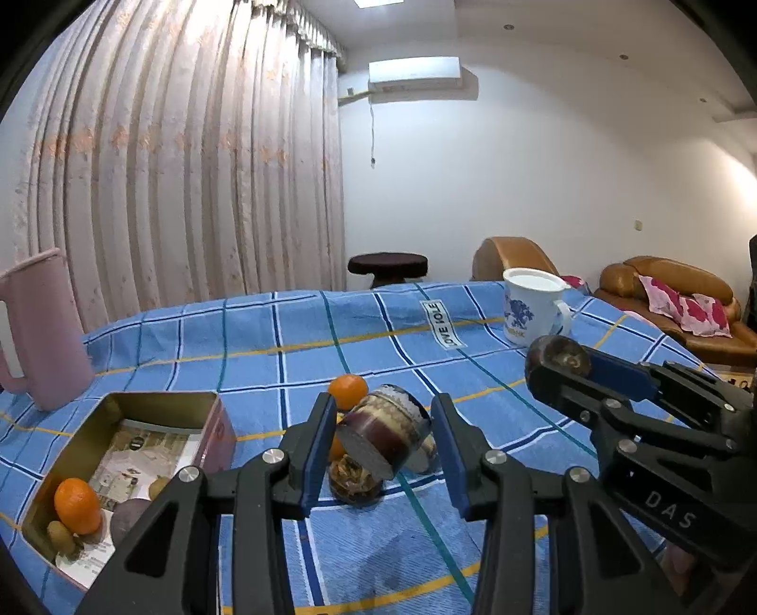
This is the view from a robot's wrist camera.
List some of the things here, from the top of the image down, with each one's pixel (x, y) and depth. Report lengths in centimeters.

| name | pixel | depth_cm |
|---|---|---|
| brown leather sofa | [495, 255] | 141.0 |
| brown stool | [387, 268] | 208.4 |
| white floral mug | [534, 307] | 35.9 |
| brown round object | [562, 352] | 13.3 |
| orange fruit | [347, 390] | 26.5 |
| brown round object | [380, 434] | 10.6 |
| orange fruit | [337, 452] | 19.6 |
| brown round object | [350, 483] | 16.9 |

